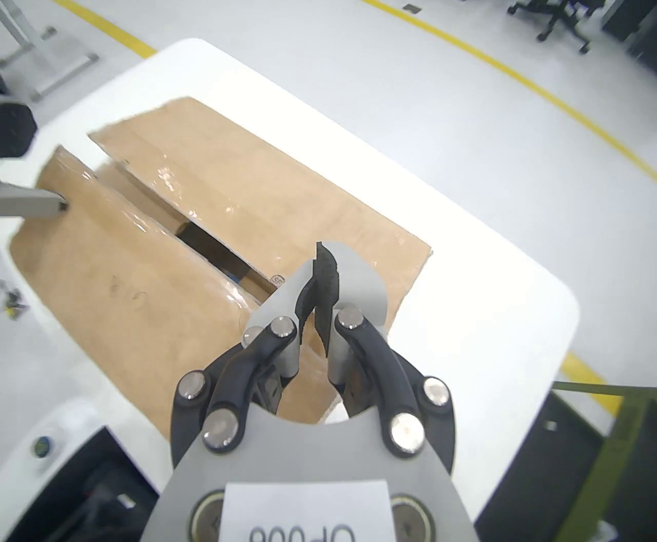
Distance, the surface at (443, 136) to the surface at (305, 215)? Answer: 1384 mm
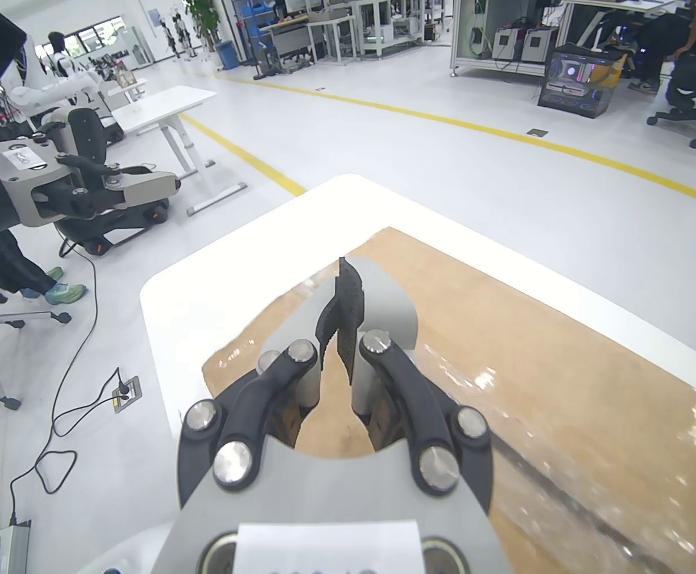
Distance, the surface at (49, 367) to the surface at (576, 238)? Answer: 2606 mm
